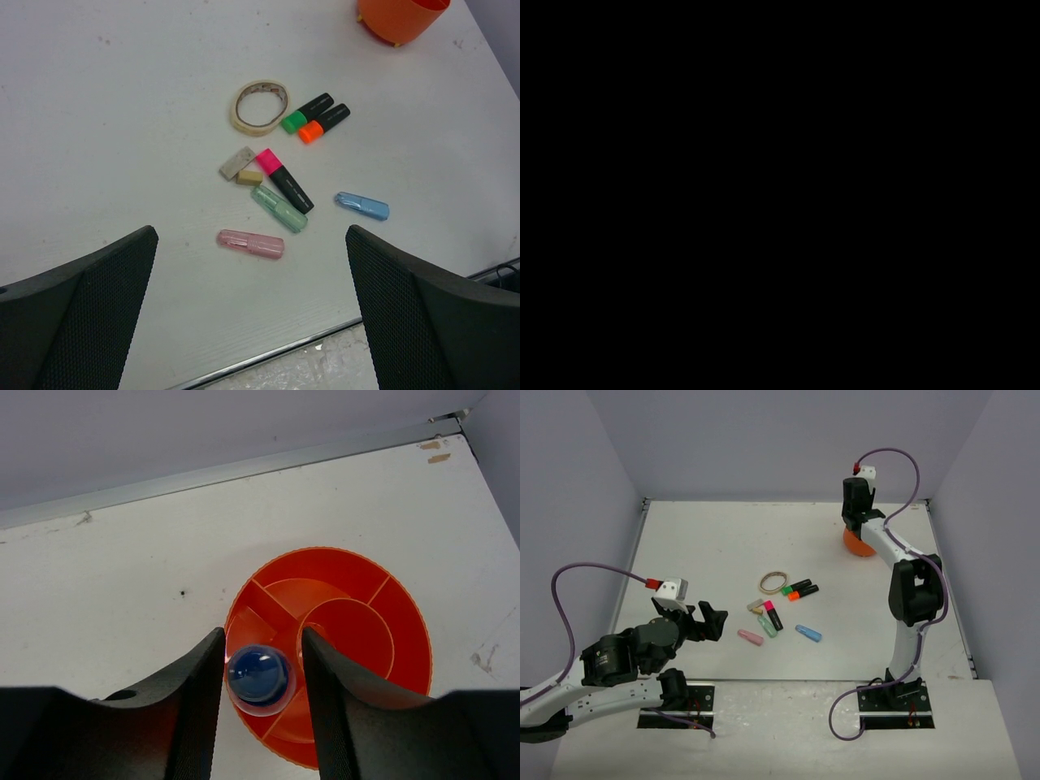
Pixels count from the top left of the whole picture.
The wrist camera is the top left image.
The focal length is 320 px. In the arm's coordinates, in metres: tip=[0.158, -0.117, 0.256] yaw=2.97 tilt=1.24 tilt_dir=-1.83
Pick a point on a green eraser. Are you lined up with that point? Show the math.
Green eraser: pixel (279, 209)
Spot straight below the gripper: (202, 295)
Error right in the picture ≈ 0.092 m
Error up in the picture ≈ 0.111 m
Picture right, in the arm's axes = (cos(yaw), sin(yaw)) = (cos(2.97), sin(2.97)) = (-0.985, 0.171)
Picture up, in the arm's axes = (-sin(yaw), cos(yaw)) = (-0.171, -0.985)
Move = error right · picture right + error up · picture up = 0.092 · (-0.985, 0.171) + 0.111 · (-0.171, -0.985) = (-0.110, -0.094) m
Goal = tip + move = (0.158, -0.117) + (-0.110, -0.094) = (0.048, -0.211) m
Distance to move = √((-0.110)² + (-0.094)²) = 0.145 m
Lined up (within 0.02 m)? 0.145 ≥ 0.02, so no
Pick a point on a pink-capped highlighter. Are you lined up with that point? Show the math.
Pink-capped highlighter: pixel (283, 179)
Spot straight below the gripper: (202, 295)
Error right in the picture ≈ 0.098 m
Error up in the picture ≈ 0.152 m
Picture right, in the arm's axes = (cos(yaw), sin(yaw)) = (cos(2.97), sin(2.97)) = (-0.985, 0.171)
Picture up, in the arm's axes = (-sin(yaw), cos(yaw)) = (-0.171, -0.985)
Move = error right · picture right + error up · picture up = 0.098 · (-0.985, 0.171) + 0.152 · (-0.171, -0.985) = (-0.123, -0.133) m
Goal = tip + move = (0.158, -0.117) + (-0.123, -0.133) = (0.035, -0.250) m
Distance to move = √((-0.123)² + (-0.133)²) = 0.181 m
Lined up (within 0.02 m)? 0.181 ≥ 0.02, so no
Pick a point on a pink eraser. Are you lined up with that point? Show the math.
Pink eraser: pixel (250, 242)
Spot straight below the gripper: (202, 295)
Error right in the picture ≈ 0.054 m
Error up in the picture ≈ 0.064 m
Picture right, in the arm's axes = (cos(yaw), sin(yaw)) = (cos(2.97), sin(2.97)) = (-0.985, 0.171)
Picture up, in the arm's axes = (-sin(yaw), cos(yaw)) = (-0.171, -0.985)
Move = error right · picture right + error up · picture up = 0.054 · (-0.985, 0.171) + 0.064 · (-0.171, -0.985) = (-0.064, -0.054) m
Goal = tip + move = (0.158, -0.117) + (-0.064, -0.054) = (0.094, -0.171) m
Distance to move = √((-0.064)² + (-0.054)²) = 0.084 m
Lined up (within 0.02 m)? 0.084 ≥ 0.02, so no
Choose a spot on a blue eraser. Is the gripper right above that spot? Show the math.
Blue eraser: pixel (362, 206)
Spot straight below the gripper: (202, 295)
Error right in the picture ≈ 0.220 m
Error up in the picture ≈ 0.126 m
Picture right, in the arm's axes = (cos(yaw), sin(yaw)) = (cos(2.97), sin(2.97)) = (-0.985, 0.171)
Picture up, in the arm's axes = (-sin(yaw), cos(yaw)) = (-0.171, -0.985)
Move = error right · picture right + error up · picture up = 0.220 · (-0.985, 0.171) + 0.126 · (-0.171, -0.985) = (-0.238, -0.086) m
Goal = tip + move = (0.158, -0.117) + (-0.238, -0.086) = (-0.080, -0.203) m
Distance to move = √((-0.238)² + (-0.086)²) = 0.253 m
Lined up (within 0.02 m)? 0.253 ≥ 0.02, so no
